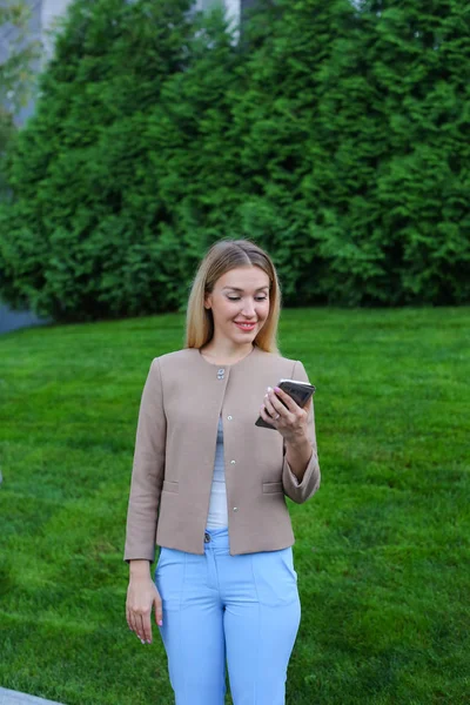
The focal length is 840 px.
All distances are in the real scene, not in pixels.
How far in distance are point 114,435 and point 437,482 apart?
2.34 m

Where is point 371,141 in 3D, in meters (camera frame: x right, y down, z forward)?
(1.55, -2.38, 9.52)

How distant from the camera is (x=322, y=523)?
4605 millimetres

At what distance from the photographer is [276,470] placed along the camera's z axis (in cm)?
228

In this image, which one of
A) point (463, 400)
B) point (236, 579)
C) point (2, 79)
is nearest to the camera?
point (236, 579)

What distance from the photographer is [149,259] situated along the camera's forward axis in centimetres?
1148

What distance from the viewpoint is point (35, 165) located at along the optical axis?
12570mm

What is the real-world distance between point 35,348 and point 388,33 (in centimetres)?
520

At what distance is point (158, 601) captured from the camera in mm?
2258

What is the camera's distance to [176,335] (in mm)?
8945

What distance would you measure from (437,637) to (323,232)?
258 inches

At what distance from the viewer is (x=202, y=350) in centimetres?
243

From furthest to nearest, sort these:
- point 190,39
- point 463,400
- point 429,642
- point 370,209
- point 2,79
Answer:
point 2,79
point 190,39
point 370,209
point 463,400
point 429,642

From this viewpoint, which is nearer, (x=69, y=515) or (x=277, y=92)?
(x=69, y=515)

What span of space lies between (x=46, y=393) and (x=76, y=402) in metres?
0.48

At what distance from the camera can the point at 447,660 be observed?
3422mm

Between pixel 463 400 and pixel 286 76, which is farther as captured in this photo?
pixel 286 76

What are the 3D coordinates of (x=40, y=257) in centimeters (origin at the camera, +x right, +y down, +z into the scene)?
(-285, -139, 1236)

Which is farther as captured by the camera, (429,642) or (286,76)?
(286,76)

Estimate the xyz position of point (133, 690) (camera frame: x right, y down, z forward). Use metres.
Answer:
(-0.42, 1.39, 3.46)

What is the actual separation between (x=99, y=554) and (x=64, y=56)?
10010 mm

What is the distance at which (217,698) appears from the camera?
2.27m

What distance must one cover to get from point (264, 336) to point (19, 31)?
1445cm
